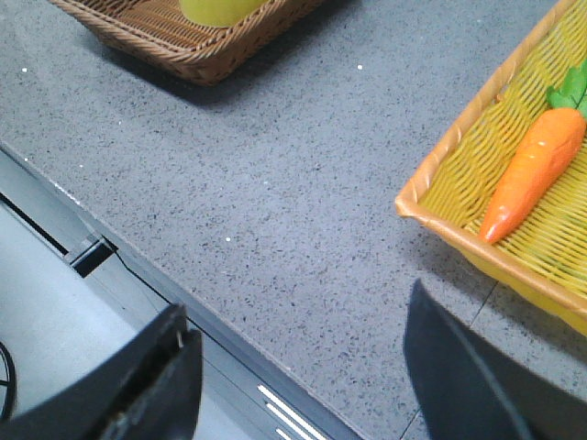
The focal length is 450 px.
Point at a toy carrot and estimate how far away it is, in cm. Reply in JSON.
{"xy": [551, 144], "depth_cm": 33.5}
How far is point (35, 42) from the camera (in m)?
0.534
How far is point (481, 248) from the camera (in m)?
0.253
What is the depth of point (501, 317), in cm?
30.1
